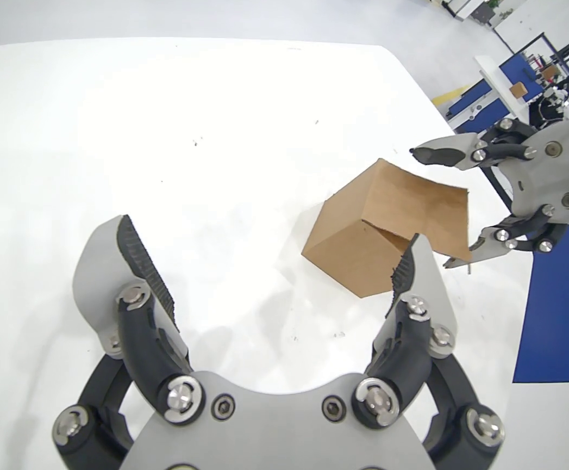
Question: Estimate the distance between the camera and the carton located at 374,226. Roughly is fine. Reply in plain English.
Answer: The camera is 19 cm from the carton located at 374,226.

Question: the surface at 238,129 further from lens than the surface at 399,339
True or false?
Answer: True

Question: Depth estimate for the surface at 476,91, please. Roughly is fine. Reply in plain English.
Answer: The camera is 246 cm from the surface at 476,91.

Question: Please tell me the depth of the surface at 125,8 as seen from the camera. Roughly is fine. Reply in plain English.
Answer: That's 106 cm.

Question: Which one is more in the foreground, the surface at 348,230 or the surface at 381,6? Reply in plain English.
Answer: The closer one is the surface at 348,230.

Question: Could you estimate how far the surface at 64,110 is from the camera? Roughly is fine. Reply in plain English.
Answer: Its depth is about 18 cm.

